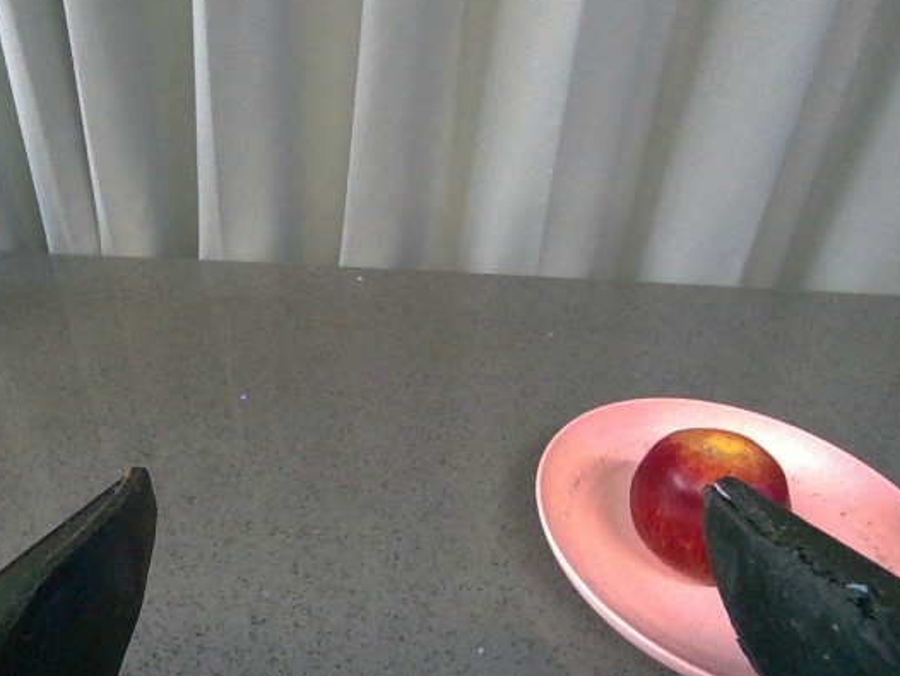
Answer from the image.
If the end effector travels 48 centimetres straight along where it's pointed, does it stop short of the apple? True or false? False.
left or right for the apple Right.
